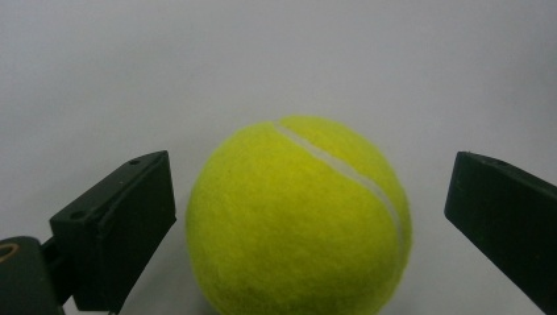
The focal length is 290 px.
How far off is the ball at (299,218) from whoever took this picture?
6.5 centimetres.
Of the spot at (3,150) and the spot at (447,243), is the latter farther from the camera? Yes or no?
Yes.
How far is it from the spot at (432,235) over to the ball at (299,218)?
10.4 centimetres.
